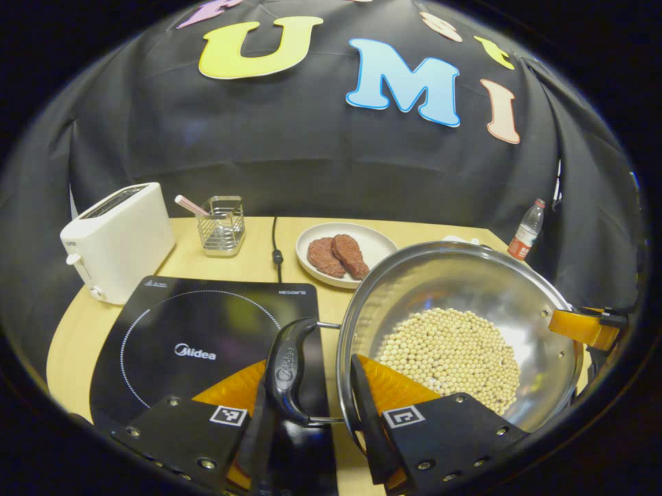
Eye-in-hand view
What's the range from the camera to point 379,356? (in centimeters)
18.1 cm

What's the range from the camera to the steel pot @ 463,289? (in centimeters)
23.6 cm

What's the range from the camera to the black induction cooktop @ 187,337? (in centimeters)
19.3 cm

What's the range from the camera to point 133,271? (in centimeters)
25.8 cm

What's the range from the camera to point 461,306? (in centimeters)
23.5 cm

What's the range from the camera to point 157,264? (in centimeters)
33.8 cm

